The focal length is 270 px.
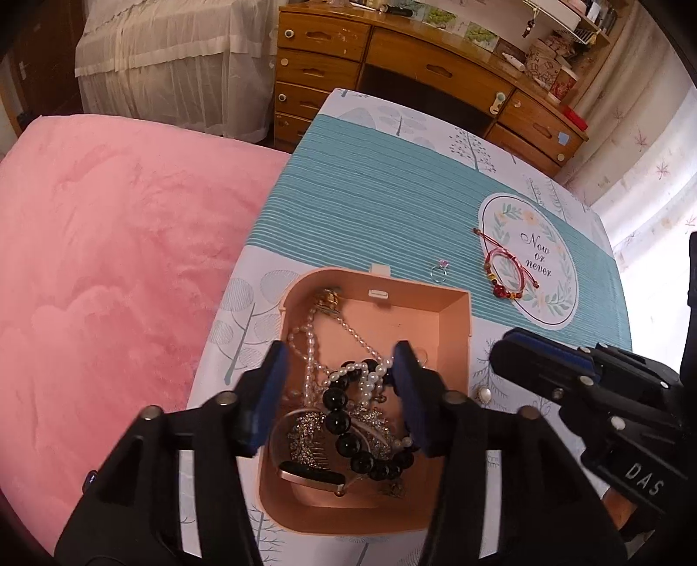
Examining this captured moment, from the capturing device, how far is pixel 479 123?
30.83 inches

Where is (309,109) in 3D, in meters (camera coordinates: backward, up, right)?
(-0.967, 0.696, -0.133)

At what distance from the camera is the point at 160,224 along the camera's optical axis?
355mm

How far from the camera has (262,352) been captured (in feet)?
0.628

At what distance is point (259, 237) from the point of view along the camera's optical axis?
0.233m

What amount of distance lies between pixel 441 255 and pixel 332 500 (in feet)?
0.805

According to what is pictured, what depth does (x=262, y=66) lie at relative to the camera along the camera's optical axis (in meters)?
0.812

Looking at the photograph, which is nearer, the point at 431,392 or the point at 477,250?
the point at 431,392

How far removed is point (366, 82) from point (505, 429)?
1055 mm

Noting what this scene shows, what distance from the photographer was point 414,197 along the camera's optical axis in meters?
0.290

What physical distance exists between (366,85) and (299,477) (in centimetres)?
107.7

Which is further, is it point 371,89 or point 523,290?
point 371,89

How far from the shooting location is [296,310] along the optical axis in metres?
0.186

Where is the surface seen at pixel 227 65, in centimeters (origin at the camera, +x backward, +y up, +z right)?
(-71.4, 79.4, -43.1)

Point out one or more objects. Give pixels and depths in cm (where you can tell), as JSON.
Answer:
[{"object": "small pale stud", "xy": [485, 394], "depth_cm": 19.8}, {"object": "glittery rhinestone comb", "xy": [305, 440], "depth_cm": 16.0}, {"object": "small silver ring", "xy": [438, 272]}, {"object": "black bead bracelet", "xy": [349, 436]}, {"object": "counter", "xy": [349, 209], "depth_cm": 26.5}, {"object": "pearl strand", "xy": [310, 350]}]

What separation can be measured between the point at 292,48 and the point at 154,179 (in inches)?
30.02

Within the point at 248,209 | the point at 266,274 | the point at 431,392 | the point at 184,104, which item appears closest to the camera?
the point at 431,392

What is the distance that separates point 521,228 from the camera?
312 millimetres
